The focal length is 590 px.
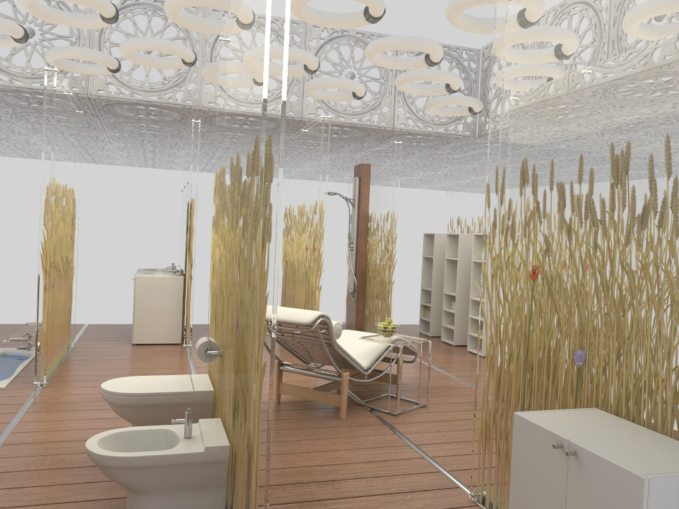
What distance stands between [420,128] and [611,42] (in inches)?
225

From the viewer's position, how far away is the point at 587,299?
2278 mm

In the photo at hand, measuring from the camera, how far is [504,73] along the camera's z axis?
288 cm

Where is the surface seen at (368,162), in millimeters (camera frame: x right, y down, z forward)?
(411, -1317, 8371)

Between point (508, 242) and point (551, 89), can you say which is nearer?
point (551, 89)

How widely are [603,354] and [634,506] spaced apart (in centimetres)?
72

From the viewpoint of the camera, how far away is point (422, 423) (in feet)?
14.1

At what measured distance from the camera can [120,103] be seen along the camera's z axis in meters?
6.88

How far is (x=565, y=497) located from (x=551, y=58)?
1.77m

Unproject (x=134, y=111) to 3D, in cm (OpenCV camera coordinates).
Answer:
(-253, -178, 728)

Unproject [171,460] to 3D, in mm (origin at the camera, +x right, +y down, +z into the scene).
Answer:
(-724, 889, 2531)

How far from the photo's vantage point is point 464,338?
768 centimetres

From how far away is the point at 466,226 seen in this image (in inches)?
320

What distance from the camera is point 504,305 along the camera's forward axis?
282 cm

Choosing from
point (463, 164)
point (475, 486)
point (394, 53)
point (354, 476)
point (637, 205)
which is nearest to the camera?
point (637, 205)

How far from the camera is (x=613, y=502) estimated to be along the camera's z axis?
1.63m

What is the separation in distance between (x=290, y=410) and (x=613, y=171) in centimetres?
308

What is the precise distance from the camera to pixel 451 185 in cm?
859

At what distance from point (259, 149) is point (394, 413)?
2.87 meters

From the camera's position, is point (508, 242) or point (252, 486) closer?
point (252, 486)

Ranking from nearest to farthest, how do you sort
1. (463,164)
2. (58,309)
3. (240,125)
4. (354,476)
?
(240,125), (354,476), (58,309), (463,164)

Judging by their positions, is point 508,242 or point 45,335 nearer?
point 508,242

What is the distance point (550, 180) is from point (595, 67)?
0.48 metres
